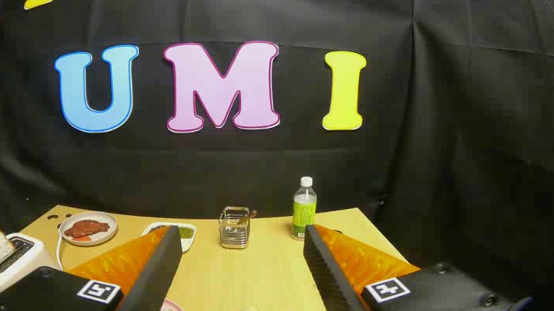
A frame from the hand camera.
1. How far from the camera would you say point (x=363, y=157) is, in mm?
927 millimeters
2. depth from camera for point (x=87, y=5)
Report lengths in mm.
566 millimeters
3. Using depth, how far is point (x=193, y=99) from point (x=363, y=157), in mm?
645 millimeters
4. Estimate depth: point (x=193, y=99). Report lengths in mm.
744 millimeters
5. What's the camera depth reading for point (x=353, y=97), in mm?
849 millimeters
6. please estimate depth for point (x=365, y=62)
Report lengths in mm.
827 millimeters
